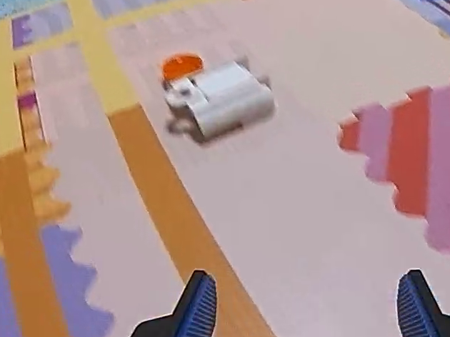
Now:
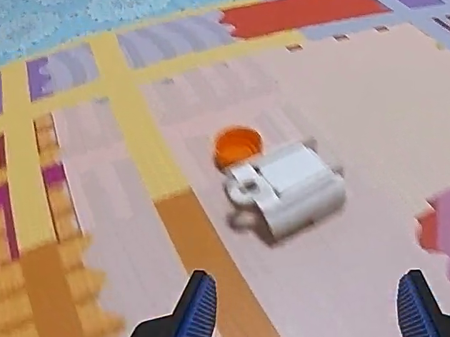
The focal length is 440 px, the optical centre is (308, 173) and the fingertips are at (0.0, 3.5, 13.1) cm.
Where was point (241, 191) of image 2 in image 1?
[176, 96]
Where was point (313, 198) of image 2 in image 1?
[240, 102]
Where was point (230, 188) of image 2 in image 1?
[168, 96]
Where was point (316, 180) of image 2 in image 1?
[242, 87]
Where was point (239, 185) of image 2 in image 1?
[175, 92]
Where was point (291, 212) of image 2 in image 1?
[218, 112]
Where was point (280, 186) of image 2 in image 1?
[210, 92]
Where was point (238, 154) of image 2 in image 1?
[179, 72]
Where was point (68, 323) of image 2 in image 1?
[24, 210]
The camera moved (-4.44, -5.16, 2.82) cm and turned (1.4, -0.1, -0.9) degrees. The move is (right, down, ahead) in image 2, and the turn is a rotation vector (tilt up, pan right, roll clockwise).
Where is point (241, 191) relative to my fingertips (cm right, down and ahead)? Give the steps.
Match in image 1: (176, 96)
Lens distortion: small
Corrected for the turn = (176, 96) rotated by (-1.4, 0.1, 0.9) degrees = (179, 105)
Shift in y = 105 - 191 = -86 px
Pixels from centre = 105 - 173 = -68 px
Depth = (focal length × move down - pixels from centre × move ahead) / shift = (440 × (-5.16) - (-68) × 2.82) / (-86) = (-2270.4 - (-191.76)) / (-86) = -2078.64 / (-86) = 24.2 cm
Right of the camera = (x - centre x) × depth / focal length = (241 - 308) × 24.2 / 440 = -3.7 cm
Down from the camera = (y - centre y) × depth / focal length = (191 - 173) × 24.2 / 440 = 1.0 cm
From the fingertips = (right, down, depth) - fingertips = (-3.7, 1.0, 24.2) - (0.0, 3.5, 13.1) = (-3.7, -2.5, 11.1) cm
If I closed now, would that point be between the fingertips? no
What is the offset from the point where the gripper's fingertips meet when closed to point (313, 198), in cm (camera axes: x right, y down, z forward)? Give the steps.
Match in image 1: (240, 102)
Lens distortion: small
Corrected for the turn = (240, 102) rotated by (-1.4, 0.1, 0.9) degrees = (242, 112)
Shift in y = 112 - 198 = -86 px
Pixels from centre = 112 - 173 = -61 px
Depth = (focal length × move down - pixels from centre × move ahead) / shift = (440 × (-5.16) - (-61) × 2.82) / (-86) = (-2270.4 - (-172.02)) / (-86) = -2098.38 / (-86) = 24.4 cm
Right of the camera = (x - centre x) × depth / focal length = (313 - 308) × 24.4 / 440 = 0.3 cm
Down from the camera = (y - centre y) × depth / focal length = (198 - 173) × 24.4 / 440 = 1.4 cm
From the fingertips = (right, down, depth) - fingertips = (0.3, 1.4, 24.4) - (0.0, 3.5, 13.1) = (0.3, -2.1, 11.3) cm
If I closed now, would that point be between the fingertips? no
